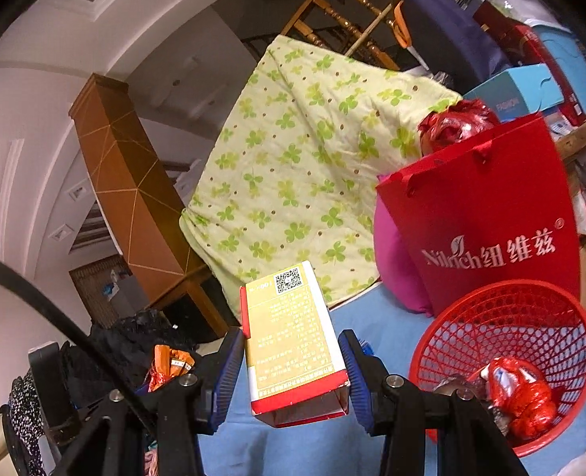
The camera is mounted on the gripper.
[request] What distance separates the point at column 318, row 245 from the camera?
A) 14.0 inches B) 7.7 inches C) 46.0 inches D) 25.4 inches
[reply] C) 46.0 inches
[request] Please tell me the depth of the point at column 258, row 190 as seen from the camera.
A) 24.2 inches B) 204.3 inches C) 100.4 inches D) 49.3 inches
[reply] D) 49.3 inches
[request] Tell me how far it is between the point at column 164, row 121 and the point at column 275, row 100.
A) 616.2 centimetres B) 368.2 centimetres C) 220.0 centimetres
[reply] C) 220.0 centimetres
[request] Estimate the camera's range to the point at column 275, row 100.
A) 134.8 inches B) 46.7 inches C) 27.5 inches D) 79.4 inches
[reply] B) 46.7 inches
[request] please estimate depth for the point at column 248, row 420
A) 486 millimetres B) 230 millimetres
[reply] A) 486 millimetres
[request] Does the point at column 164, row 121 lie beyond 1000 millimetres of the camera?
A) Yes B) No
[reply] A) Yes
